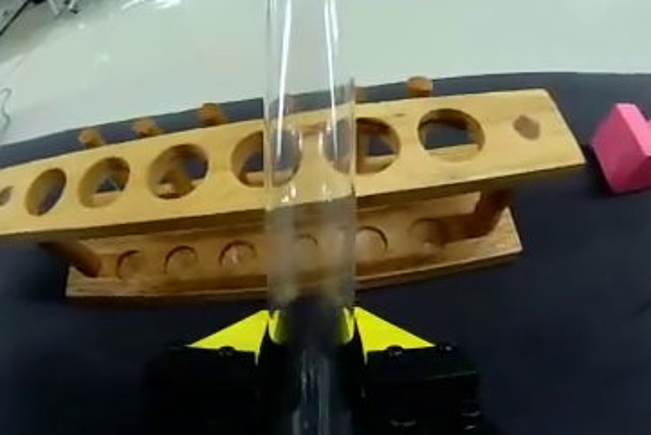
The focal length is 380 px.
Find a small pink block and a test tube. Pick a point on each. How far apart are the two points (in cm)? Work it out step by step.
Small pink block: pixel (641, 152), depth ≈ 16.0 cm
Test tube: pixel (307, 161), depth ≈ 9.3 cm
Gap across the image ≈ 18.4 cm
Depth gap = 16.0 - 9.3 = 6.7 cm
Distance = √(gap across the image² + depth gap²) = √(18.4² + 6.7²) = 19.6 cm
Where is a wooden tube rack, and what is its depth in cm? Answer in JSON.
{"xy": [159, 213], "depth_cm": 10.9}
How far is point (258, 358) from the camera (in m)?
0.080
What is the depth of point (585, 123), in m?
0.220
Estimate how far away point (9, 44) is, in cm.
214.9
